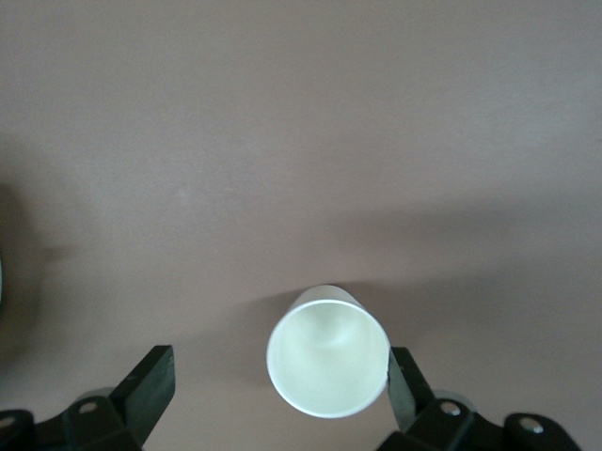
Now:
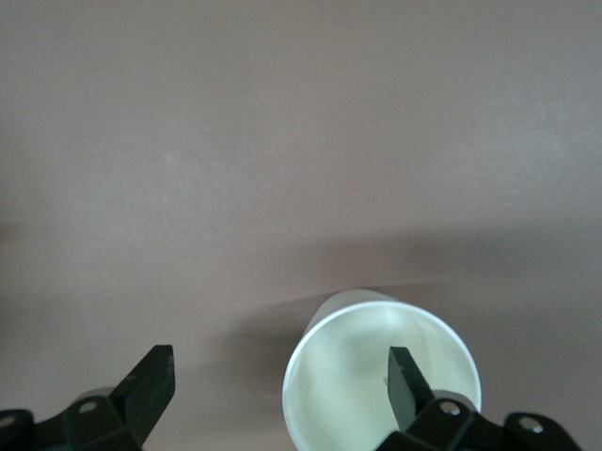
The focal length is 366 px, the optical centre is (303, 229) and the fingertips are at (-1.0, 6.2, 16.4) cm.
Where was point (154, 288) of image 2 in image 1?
[176, 288]
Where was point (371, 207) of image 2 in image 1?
[334, 223]
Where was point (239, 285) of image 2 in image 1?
[237, 283]
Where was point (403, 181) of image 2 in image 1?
[358, 203]
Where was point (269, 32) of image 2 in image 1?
[255, 96]
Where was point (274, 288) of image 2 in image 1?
[263, 285]
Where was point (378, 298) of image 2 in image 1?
[337, 296]
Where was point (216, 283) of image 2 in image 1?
[221, 282]
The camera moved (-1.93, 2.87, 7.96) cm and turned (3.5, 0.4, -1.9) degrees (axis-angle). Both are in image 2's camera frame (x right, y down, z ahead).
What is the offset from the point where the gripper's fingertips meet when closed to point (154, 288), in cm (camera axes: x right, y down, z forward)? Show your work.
In image 1: (176, 288)
Lens distortion: small
Corrected for the turn = (176, 288) rotated by (-3.5, -0.4, 1.9) degrees = (169, 307)
Disparity in y = 307 − 288 = 19 px
Pixels from centre = 307 − 229 = 78 px
Depth = (focal length × move down − pixels from centre × move ahead) / disparity = (366 × 2.87 − 78 × 7.96) / 19 = (1050.42 − 620.88) / 19 = 429.54 / 19 = 22.6 cm
Right of the camera = (x − centre x) × depth / focal length = (154 − 303) × 22.6 / 366 = -9.2 cm
Down from the camera = (y − centre y) × depth / focal length = (288 − 229) × 22.6 / 366 = 3.6 cm
From the fingertips = (right, down, depth) − fingertips = (-9.2, 3.6, 22.6) − (-1.0, 6.2, 16.4) = (-8.2, -2.6, 6.2) cm
Would the fingertips close on that exact spot? no
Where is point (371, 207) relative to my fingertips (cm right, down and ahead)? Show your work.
In image 1: (334, 223)
Lens distortion: small
Corrected for the turn = (334, 223) rotated by (-3.5, -0.4, 1.9) degrees = (331, 246)
Disparity in x = 331 − 371 = -40 px
Pixels from centre = 331 − 303 = 28 px
Depth = (focal length × move right − pixels from centre × move ahead) / disparity = (366 × (-1.93) − 28 × 7.96) / (-40) = (-706.38 − 222.88) / (-40) = -929.26 / (-40) = 23.2 cm
Right of the camera = (x − centre x) × depth / focal length = (371 − 303) × 23.2 / 366 = 4.3 cm
Down from the camera = (y − centre y) × depth / focal length = (207 − 229) × 23.2 / 366 = -1.4 cm
From the fingertips = (right, down, depth) − fingertips = (4.3, -1.4, 23.2) − (-1.0, 6.2, 16.4) = (5.3, -7.6, 6.8) cm
Would the fingertips close on that exact spot? no
